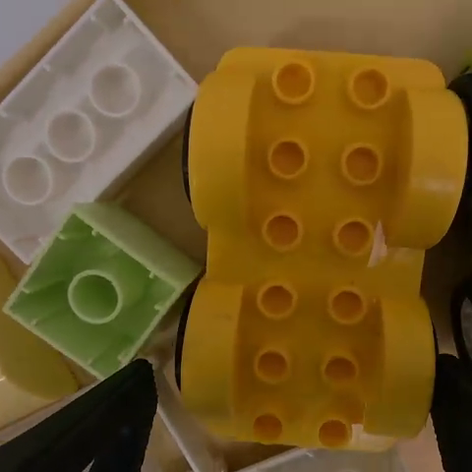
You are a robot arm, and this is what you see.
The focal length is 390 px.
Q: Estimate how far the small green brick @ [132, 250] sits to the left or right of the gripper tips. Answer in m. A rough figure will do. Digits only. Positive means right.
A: -0.04
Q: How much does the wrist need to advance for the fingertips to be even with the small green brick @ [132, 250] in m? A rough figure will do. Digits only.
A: 0.01
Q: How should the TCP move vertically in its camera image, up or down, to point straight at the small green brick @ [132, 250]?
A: up
